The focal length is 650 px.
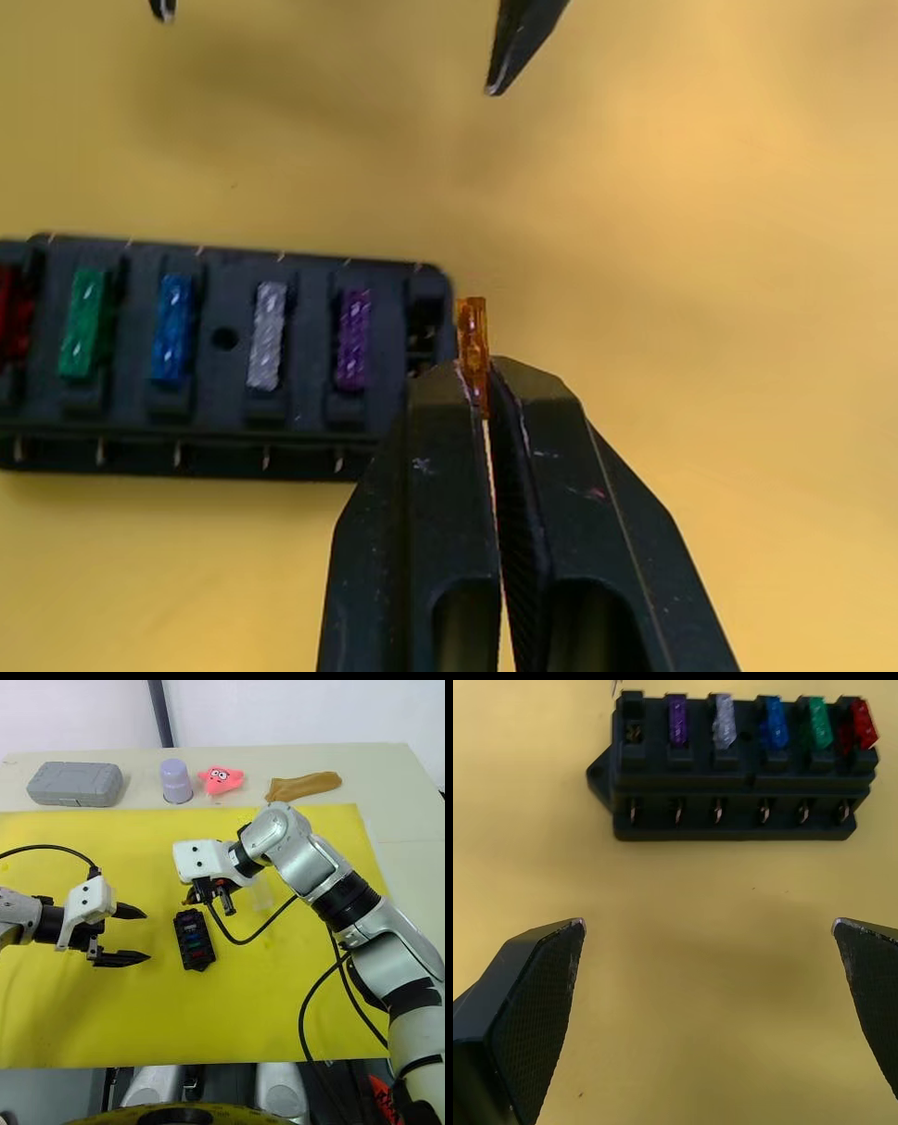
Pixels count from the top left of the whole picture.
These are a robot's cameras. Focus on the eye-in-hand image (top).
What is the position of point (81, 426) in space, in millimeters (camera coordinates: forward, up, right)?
(115, -17, -68)

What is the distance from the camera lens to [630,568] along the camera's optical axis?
6.2 cm

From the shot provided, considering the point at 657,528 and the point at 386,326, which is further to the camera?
the point at 386,326

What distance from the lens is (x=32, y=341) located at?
11.7cm

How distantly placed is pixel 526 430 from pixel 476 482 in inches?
0.41

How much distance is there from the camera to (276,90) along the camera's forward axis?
155mm

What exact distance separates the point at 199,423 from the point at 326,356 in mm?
27

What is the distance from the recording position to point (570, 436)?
0.241 feet

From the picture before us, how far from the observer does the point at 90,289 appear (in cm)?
11.9

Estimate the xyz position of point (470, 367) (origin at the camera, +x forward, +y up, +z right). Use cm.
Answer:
(9.4, -0.5, 0.3)

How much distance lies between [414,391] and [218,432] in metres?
0.055

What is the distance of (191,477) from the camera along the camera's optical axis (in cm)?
12.8

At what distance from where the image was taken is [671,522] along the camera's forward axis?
68mm

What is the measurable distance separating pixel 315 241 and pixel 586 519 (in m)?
0.105

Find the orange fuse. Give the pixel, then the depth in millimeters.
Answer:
[471,336], 98 millimeters

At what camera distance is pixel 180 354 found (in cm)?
11.8

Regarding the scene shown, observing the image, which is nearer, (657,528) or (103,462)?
(657,528)

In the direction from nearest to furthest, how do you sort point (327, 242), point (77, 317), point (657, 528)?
point (657, 528) → point (77, 317) → point (327, 242)
